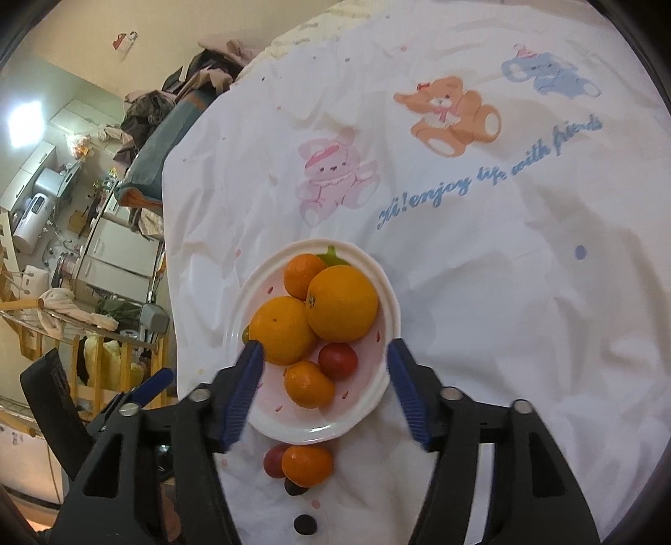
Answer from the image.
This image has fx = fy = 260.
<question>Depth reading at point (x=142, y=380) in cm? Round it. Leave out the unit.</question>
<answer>144</answer>
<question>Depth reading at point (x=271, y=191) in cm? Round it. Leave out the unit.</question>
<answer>35</answer>
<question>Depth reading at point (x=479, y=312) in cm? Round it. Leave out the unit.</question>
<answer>16</answer>
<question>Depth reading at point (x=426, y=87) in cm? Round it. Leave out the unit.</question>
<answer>24</answer>
